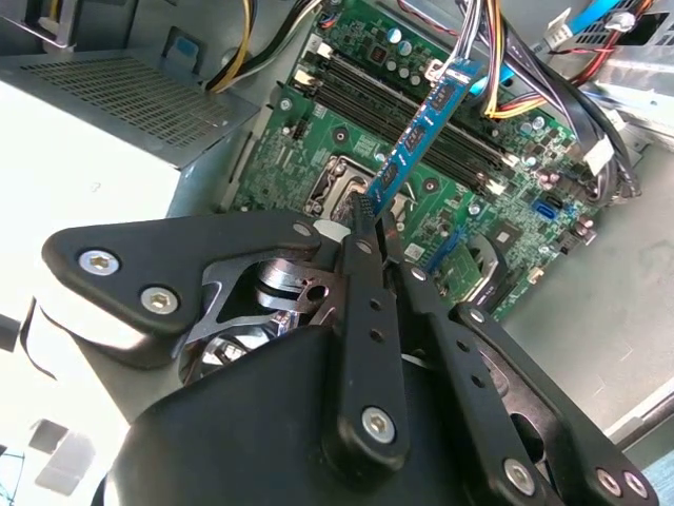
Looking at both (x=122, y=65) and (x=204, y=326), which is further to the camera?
(x=122, y=65)

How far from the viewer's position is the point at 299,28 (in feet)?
0.874

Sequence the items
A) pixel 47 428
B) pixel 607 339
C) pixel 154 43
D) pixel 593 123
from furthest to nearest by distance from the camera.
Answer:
pixel 47 428 → pixel 154 43 → pixel 607 339 → pixel 593 123

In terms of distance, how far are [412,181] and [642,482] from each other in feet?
0.798

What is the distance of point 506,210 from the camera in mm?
313

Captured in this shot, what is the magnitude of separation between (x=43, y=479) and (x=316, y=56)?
0.346 metres

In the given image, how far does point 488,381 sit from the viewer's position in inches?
3.49

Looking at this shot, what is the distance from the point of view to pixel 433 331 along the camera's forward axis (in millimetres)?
100

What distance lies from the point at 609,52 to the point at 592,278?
0.151m

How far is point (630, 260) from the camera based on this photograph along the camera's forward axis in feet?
0.879

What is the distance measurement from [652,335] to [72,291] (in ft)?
0.919

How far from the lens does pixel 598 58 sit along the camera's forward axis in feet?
0.700

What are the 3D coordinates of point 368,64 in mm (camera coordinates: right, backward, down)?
(21, -268, -119)

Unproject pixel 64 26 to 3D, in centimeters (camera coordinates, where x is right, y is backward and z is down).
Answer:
(-9.5, -14.5, -7.8)

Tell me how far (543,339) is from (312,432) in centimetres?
29.0

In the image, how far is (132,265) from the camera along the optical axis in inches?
3.07

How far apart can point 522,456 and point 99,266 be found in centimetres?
8.2

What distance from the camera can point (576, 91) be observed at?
0.720 feet

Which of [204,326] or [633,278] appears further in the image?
[633,278]

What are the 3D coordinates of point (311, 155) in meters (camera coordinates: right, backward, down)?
(-0.018, -0.303, -0.068)

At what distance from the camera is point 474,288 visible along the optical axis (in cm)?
26.3

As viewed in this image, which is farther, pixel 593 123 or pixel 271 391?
pixel 593 123

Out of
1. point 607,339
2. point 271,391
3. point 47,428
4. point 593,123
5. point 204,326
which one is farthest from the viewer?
point 47,428
